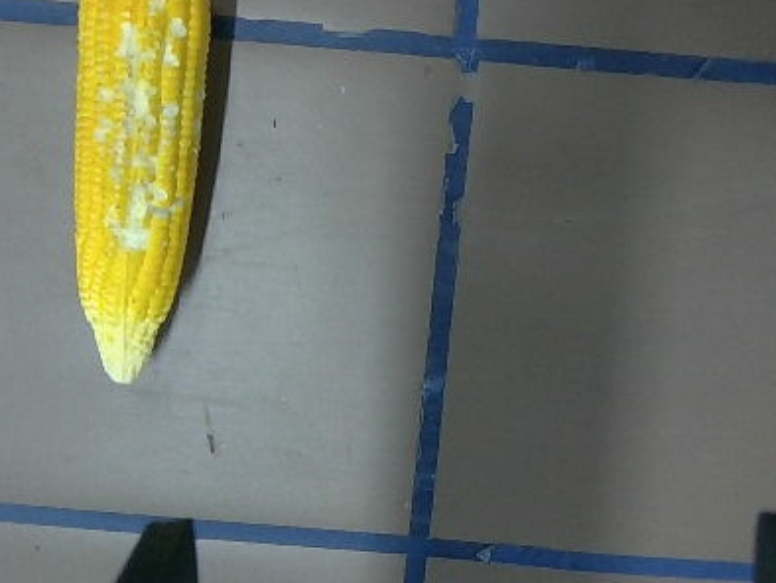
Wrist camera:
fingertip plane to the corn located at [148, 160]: 20.6 cm
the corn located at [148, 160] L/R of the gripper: left
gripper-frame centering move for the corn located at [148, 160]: left 11.2 cm, up 5.4 cm
